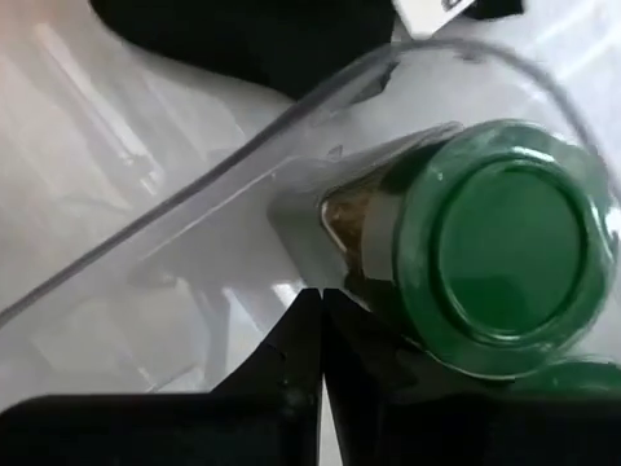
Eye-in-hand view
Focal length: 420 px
I'm wondering how far the surface at [327, 379] is from the green-lidded jar seen at [505, 233]. No need to be exact.
=> It comes to 5 centimetres.
For the log: distance between the surface at [594, 150] and the surface at [189, 390]? No need to be exact.
=> Estimated: 22 centimetres.
Give me the range from the camera to the green-lidded jar seen at [505, 233]. No need to be exact.
=> The depth is 7 centimetres.
Is it more than 9.2 centimetres from the camera to the surface at [261, 231]? True or false?
=> True.
Distance between the surface at [254, 447] and the surface at [529, 185] please
No need to be exact.
=> Straight line: 6 centimetres.
